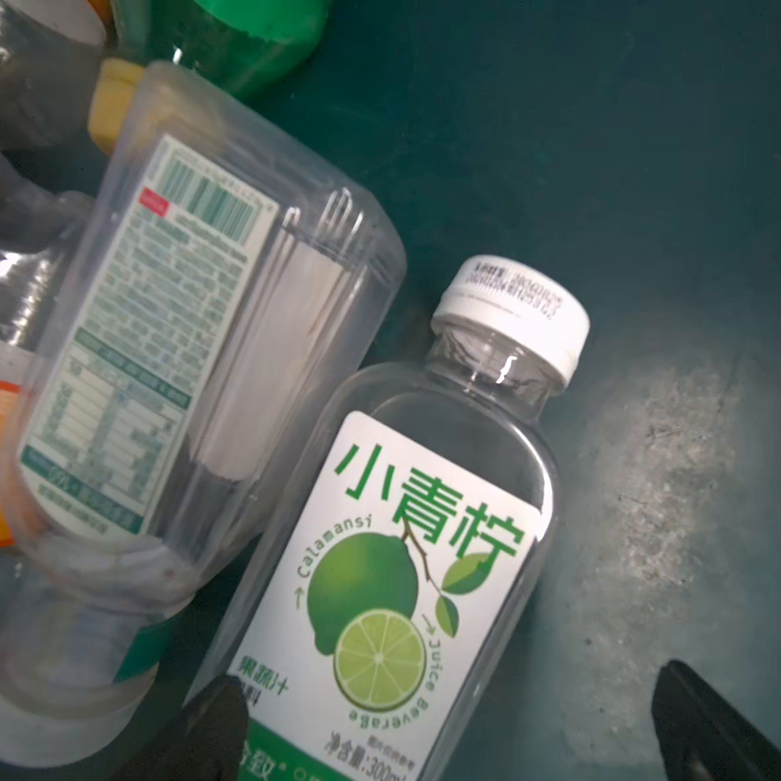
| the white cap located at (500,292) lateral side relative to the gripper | right |
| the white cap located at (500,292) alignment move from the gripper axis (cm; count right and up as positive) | [+1.6, +6.7] |
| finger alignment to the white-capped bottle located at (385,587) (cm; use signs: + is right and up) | [-1.2, +0.9] |
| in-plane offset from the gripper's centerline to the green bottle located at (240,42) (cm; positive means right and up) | [-5.3, +12.2] |
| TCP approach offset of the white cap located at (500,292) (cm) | 4.9 |
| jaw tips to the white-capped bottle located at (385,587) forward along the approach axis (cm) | 1.8 |
